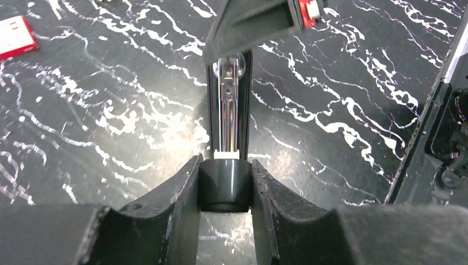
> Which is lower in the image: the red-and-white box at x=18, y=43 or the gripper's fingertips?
The gripper's fingertips
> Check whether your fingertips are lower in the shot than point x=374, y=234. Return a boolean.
False
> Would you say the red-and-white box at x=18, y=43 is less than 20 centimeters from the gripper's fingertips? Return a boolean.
False
